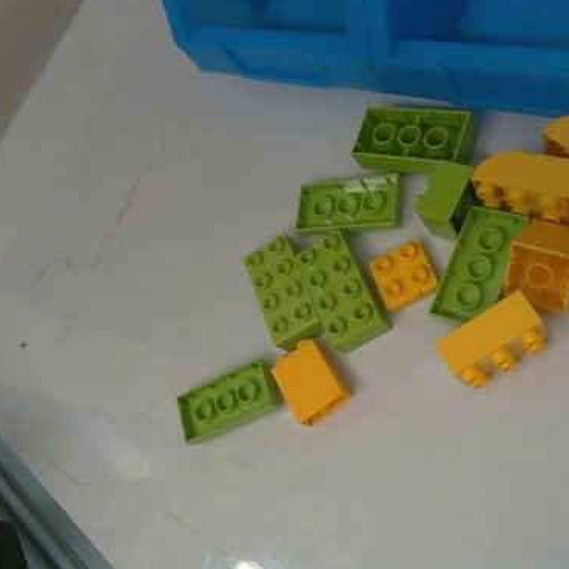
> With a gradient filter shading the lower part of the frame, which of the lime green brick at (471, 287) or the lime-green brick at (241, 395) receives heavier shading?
the lime-green brick
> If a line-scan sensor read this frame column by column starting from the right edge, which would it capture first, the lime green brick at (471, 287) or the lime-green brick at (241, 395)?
the lime green brick
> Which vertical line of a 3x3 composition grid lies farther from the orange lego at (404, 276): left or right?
left
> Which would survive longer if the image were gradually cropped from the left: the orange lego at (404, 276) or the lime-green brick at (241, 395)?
the orange lego
